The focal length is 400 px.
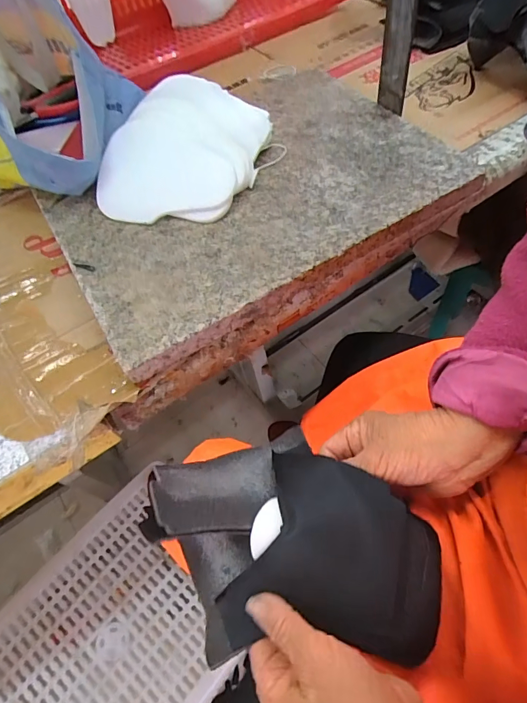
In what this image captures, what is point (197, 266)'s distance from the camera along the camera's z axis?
36.8cm

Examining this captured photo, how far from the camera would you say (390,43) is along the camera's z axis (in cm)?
42.6

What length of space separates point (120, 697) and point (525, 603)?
2.069ft

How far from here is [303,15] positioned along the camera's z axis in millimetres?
706

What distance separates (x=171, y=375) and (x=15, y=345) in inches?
5.57

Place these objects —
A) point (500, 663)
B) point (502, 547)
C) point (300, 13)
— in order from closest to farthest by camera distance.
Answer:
point (500, 663) < point (502, 547) < point (300, 13)

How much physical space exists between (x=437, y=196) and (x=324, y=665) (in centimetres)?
39.0

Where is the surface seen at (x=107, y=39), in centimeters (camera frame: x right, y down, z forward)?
(-28.4, -57.0, 77.9)

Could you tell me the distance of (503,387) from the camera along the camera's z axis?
0.763 ft

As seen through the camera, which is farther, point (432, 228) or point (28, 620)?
point (28, 620)

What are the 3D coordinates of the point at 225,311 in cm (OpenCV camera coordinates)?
(-3.1, -3.2, 33.7)

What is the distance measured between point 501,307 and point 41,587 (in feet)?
2.527

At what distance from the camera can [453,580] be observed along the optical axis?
0.867ft

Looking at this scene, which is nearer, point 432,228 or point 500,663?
point 500,663

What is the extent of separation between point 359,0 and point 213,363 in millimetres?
754

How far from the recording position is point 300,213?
1.277 feet

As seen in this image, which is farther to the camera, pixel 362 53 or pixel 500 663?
pixel 362 53

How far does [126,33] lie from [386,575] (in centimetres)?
95.7

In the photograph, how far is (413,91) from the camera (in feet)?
1.781

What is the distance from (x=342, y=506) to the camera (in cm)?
26.0

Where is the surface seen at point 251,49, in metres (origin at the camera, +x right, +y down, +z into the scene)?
(-0.017, -0.483, 0.669)

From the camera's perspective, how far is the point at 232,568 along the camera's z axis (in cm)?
27.1

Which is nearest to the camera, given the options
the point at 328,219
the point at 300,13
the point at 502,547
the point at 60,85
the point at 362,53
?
the point at 502,547
